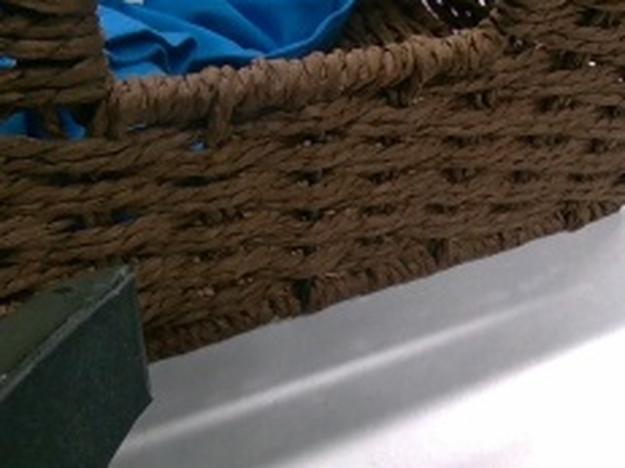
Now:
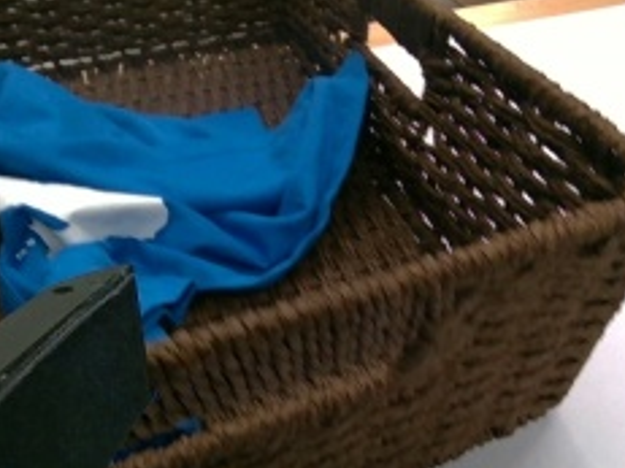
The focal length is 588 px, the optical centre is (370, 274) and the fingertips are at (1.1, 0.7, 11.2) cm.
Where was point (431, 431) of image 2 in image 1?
[505, 179]
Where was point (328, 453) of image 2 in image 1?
[388, 166]
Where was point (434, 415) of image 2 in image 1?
[513, 150]
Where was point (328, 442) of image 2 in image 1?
[392, 142]
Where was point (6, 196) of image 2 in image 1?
out of view
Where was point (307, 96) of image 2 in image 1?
out of view
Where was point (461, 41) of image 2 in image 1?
out of view
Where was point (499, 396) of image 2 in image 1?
[584, 150]
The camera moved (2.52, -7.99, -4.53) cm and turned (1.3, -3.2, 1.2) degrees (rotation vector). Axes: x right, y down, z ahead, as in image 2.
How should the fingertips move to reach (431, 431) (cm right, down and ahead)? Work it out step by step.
Same point in image 1: (505, 179)
Lens distortion: small
Corrected for the turn = (505, 179) rotated by (-1.3, 3.2, -1.2) degrees = (538, 188)
Disparity in y = 188 - 431 = -243 px
Pixels from centre = 188 - 274 = -86 px
Depth = (focal length * move down - pixels from centre * move ahead) / disparity = (588 * (-7.99) - (-86) * (-4.53)) / (-243) = (-4698.12 - 389.58) / (-243) = -5087.7 / (-243) = 20.9 cm
Right of the camera = (x - centre x) * depth / focal length = (431 - 370) * 20.9 / 588 = 2.2 cm
Down from the camera = (y - centre y) * depth / focal length = (431 - 274) * 20.9 / 588 = 5.6 cm
Offset = (right, down, depth) - fingertips = (2.2, 5.6, 20.9) - (1.1, 0.7, 11.2) = (1.1, 4.9, 9.7) cm
Between the fingers? no
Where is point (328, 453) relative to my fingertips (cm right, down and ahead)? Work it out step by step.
Same point in image 1: (388, 166)
Lens distortion: small
Corrected for the turn = (388, 166) rotated by (-1.3, 3.2, -1.2) degrees = (419, 179)
Disparity in y = 179 - 453 = -274 px
Pixels from centre = 179 - 274 = -95 px
Depth = (focal length * move down - pixels from centre * move ahead) / disparity = (588 * (-7.99) - (-95) * (-4.53)) / (-274) = (-4698.12 - 430.35) / (-274) = -5128.47 / (-274) = 18.7 cm
Right of the camera = (x - centre x) * depth / focal length = (328 - 370) * 18.7 / 588 = -1.3 cm
Down from the camera = (y - centre y) * depth / focal length = (453 - 274) * 18.7 / 588 = 5.7 cm
Offset = (right, down, depth) - fingertips = (-1.3, 5.7, 18.7) - (1.1, 0.7, 11.2) = (-2.4, 5.0, 7.5) cm
Between the fingers? no
